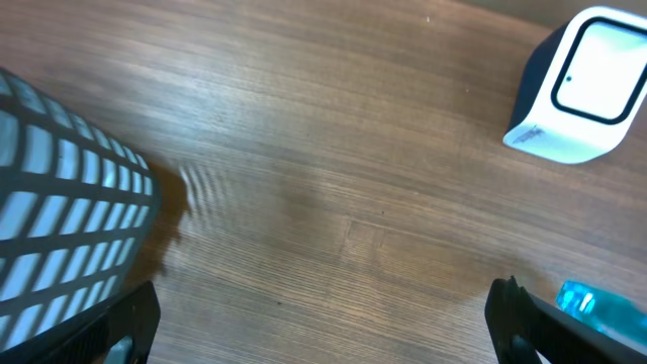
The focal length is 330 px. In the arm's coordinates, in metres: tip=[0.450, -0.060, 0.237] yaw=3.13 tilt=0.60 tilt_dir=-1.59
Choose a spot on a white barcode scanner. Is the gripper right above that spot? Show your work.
White barcode scanner: pixel (582, 90)
Where the gripper would land: (320, 250)
Gap right in the picture ≈ 0.236 m
Gap up in the picture ≈ 0.149 m
Picture right, in the arm's axes = (cos(yaw), sin(yaw)) = (cos(3.13), sin(3.13)) = (-1.000, 0.012)
Picture up, in the arm's axes = (-sin(yaw), cos(yaw)) = (-0.012, -1.000)
Move = gap right * picture right + gap up * picture up = 0.236 * (-1.000, 0.012) + 0.149 * (-0.012, -1.000) = (-0.238, -0.146) m
New position = tip + move = (0.450, -0.060) + (-0.238, -0.146) = (0.212, -0.206) m
Distance to move = sqrt((-0.238)^2 + (-0.146)^2) = 0.279 m
Lined up (within 0.02 m)? 0.279 >= 0.02, so no
